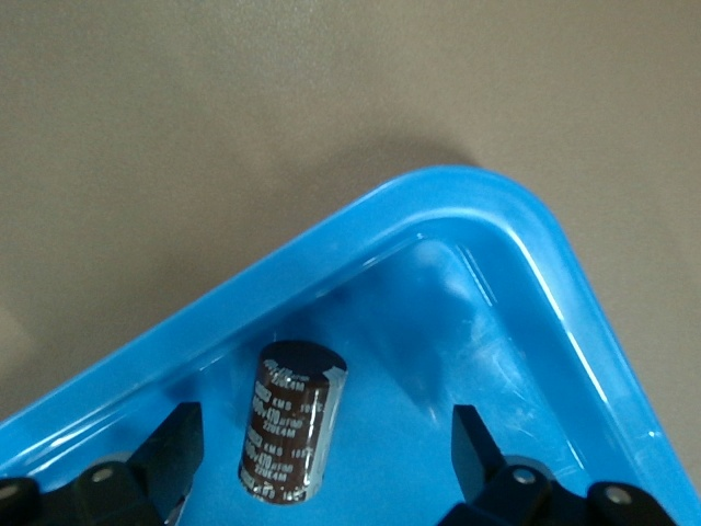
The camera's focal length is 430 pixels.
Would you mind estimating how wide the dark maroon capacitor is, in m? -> 0.027 meters
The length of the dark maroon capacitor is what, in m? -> 0.052 meters
